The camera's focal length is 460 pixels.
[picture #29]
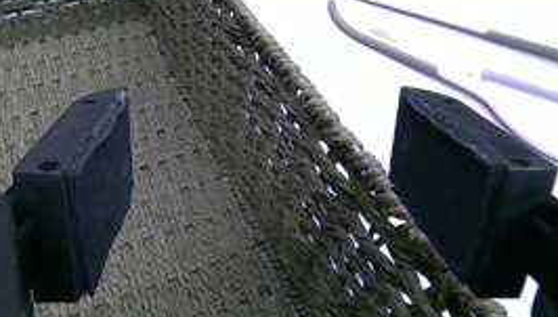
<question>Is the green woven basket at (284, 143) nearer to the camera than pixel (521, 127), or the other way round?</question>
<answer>The green woven basket at (284, 143).</answer>
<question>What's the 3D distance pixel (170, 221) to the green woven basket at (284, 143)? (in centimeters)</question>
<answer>9.5 centimetres.</answer>
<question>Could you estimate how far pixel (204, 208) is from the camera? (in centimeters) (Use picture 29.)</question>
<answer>25.7 centimetres.</answer>
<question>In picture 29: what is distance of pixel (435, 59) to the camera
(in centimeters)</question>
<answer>37.5 centimetres.</answer>
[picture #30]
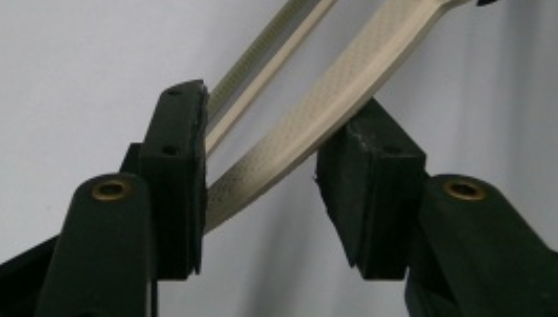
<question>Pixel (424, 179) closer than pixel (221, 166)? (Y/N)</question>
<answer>Y.</answer>
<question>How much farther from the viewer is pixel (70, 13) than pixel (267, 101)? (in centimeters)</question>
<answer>4.3 centimetres.</answer>
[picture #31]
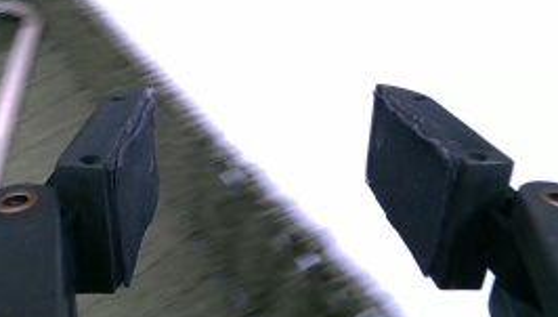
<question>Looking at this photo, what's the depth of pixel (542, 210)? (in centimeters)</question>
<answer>7.2 centimetres.</answer>
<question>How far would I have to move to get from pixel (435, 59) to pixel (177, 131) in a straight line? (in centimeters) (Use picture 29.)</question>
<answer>21.8 centimetres.</answer>
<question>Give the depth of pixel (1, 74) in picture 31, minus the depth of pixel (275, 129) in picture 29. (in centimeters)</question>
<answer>13.1 centimetres.</answer>
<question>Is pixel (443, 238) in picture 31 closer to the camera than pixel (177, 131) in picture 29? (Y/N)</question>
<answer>Y.</answer>
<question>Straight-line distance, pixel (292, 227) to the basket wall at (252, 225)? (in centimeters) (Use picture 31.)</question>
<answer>3.0 centimetres.</answer>
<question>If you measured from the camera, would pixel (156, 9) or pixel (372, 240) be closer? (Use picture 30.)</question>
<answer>Pixel (372, 240).</answer>
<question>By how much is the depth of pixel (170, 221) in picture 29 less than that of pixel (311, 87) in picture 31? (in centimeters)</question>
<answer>9.8 centimetres.</answer>
